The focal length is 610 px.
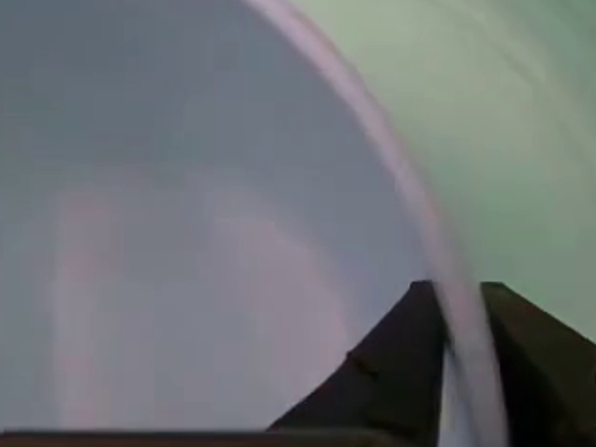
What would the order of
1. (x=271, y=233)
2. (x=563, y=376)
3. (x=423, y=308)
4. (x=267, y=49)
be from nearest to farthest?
(x=563, y=376)
(x=423, y=308)
(x=267, y=49)
(x=271, y=233)

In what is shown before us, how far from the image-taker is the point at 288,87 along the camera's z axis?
0.114m

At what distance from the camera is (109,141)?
139 mm

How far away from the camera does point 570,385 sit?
6.2 centimetres

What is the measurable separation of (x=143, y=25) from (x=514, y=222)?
0.285 feet

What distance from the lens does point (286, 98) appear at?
11.6 cm

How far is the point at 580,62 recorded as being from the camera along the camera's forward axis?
126mm

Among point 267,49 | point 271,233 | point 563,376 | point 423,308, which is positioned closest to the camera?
point 563,376

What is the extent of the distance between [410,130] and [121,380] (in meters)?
0.089

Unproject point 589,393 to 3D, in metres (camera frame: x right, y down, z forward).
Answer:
(0.030, 0.018, 0.060)

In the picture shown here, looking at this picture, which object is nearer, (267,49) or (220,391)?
(267,49)

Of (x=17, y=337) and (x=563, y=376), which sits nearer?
(x=563, y=376)

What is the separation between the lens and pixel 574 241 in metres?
0.127

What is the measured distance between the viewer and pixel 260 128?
0.124 m

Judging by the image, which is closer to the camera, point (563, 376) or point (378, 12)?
point (563, 376)

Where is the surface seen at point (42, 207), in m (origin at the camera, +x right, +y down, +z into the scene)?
(-0.056, -0.004, 0.147)

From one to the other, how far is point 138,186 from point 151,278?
0.070 feet

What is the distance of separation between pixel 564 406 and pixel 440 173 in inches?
3.36

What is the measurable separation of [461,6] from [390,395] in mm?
104

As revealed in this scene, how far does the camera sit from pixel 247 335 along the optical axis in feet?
0.461

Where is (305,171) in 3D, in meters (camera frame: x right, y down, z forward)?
(0.002, -0.010, 0.123)

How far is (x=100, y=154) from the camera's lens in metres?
0.141
